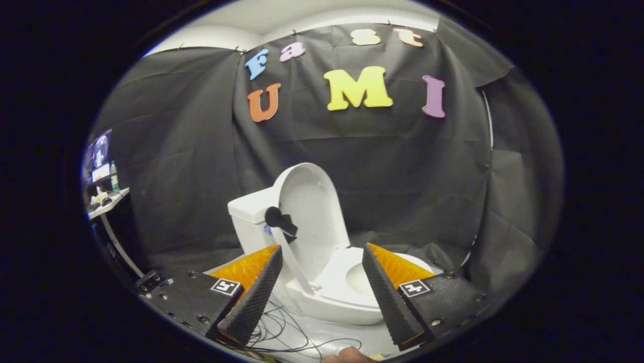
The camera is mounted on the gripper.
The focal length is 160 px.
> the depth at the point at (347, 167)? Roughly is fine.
Approx. 106 cm
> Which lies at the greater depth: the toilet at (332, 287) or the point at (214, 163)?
The point at (214, 163)
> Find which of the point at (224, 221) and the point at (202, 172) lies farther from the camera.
The point at (224, 221)
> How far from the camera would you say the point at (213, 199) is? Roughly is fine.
Approx. 112 cm
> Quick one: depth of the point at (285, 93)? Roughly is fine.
Approx. 101 cm
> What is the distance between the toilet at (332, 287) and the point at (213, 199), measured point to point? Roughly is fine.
Approx. 123 cm
